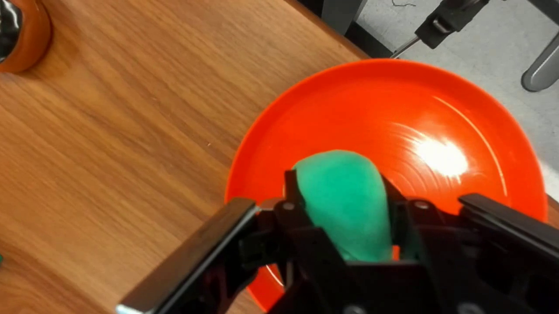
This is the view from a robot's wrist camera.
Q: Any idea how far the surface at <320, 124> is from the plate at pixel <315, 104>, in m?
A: 0.014 metres
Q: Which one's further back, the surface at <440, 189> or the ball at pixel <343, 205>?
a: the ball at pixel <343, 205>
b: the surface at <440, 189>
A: b
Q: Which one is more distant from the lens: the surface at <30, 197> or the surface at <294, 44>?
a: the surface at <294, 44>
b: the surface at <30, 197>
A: b
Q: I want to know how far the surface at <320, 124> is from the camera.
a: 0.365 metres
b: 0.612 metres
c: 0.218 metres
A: c
